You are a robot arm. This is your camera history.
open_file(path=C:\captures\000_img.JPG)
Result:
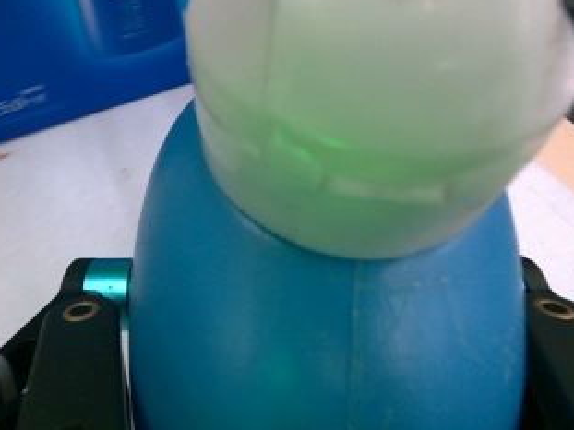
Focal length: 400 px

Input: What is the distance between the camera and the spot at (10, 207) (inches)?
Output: Roughly 9.9 inches.
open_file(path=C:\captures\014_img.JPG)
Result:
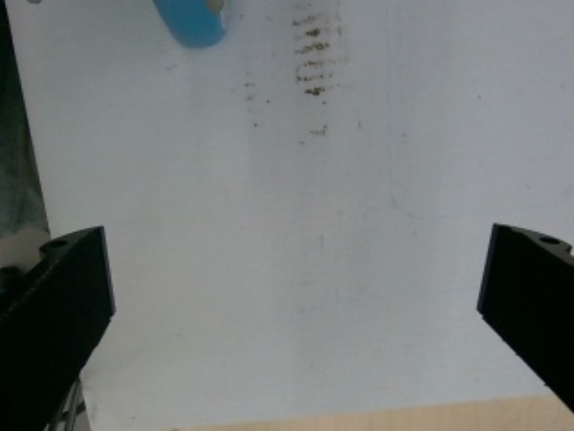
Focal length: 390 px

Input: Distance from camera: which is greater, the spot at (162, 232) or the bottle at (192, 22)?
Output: The spot at (162, 232) is the farther one.
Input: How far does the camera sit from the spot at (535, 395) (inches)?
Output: 17.0 inches or so.
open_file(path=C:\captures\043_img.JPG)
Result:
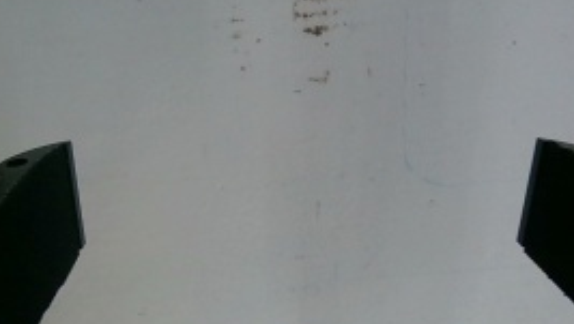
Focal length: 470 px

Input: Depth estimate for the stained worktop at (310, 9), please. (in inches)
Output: Roughly 12.3 inches from the viewpoint.
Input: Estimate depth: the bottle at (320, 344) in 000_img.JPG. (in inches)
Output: Estimated at 2.4 inches.
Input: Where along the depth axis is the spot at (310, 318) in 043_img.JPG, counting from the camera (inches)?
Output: Estimated at 15.0 inches.
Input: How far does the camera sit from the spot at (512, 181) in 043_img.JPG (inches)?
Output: 14.5 inches from the camera.
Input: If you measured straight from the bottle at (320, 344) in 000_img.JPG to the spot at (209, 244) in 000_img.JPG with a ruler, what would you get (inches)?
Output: Best guess: 1.0 inches.
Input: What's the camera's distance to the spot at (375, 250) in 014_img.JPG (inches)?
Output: Its depth is about 14.4 inches.
